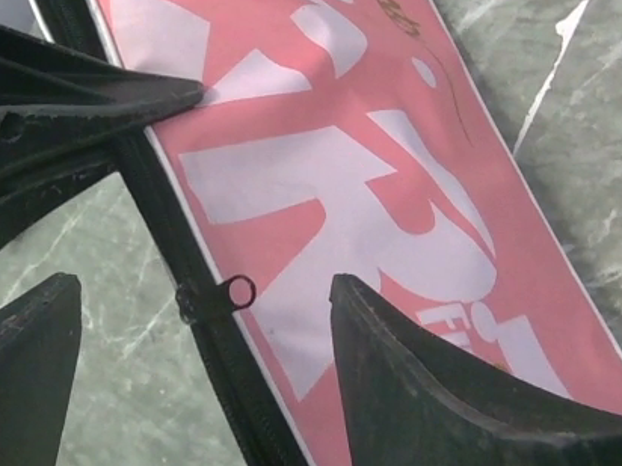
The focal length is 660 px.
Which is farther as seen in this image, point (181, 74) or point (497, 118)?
point (497, 118)

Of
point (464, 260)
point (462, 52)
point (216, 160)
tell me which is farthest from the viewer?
point (462, 52)

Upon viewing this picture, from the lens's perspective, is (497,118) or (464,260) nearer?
(464,260)

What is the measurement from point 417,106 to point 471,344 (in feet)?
0.349

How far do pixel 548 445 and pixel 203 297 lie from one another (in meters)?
0.136

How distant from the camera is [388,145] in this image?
247 mm

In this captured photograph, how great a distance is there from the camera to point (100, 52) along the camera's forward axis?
230 mm

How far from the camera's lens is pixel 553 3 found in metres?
0.349

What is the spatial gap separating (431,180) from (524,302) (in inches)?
2.14

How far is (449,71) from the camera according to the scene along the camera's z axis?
0.316m

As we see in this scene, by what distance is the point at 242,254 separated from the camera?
19.3 cm

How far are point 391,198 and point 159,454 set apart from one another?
29.4 cm

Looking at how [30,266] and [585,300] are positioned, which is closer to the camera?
[585,300]

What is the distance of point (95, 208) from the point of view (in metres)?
0.521

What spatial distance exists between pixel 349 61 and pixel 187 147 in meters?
0.085

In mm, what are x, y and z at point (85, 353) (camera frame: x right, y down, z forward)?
(-177, 95, 498)

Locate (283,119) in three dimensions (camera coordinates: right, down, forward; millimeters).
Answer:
(-10, -40, 231)

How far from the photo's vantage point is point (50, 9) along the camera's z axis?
23.6 cm

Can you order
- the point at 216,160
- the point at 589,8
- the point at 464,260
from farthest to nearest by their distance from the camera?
1. the point at 589,8
2. the point at 464,260
3. the point at 216,160

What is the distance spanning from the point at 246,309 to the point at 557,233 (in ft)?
0.662

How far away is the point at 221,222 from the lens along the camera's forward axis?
7.74 inches

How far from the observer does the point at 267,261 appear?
0.196 meters

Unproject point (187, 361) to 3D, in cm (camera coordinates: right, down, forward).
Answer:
(-8.4, 8.6, 43.9)
